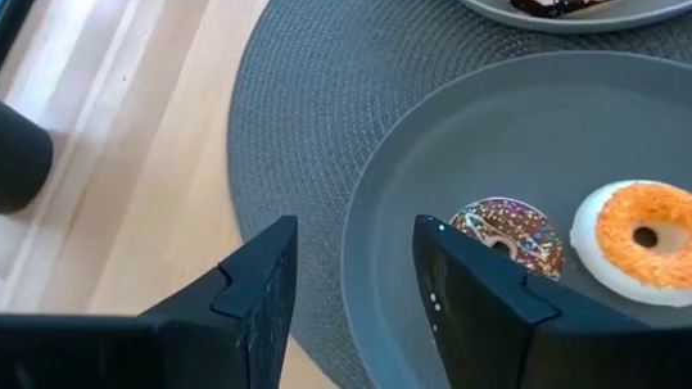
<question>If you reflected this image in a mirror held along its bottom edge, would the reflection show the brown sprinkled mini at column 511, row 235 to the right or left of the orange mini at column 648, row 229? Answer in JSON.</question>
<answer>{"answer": "left"}</answer>
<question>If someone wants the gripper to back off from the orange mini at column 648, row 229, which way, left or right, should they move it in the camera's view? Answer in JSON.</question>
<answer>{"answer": "left"}</answer>
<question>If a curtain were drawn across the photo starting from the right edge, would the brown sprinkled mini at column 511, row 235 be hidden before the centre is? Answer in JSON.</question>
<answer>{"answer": "yes"}</answer>
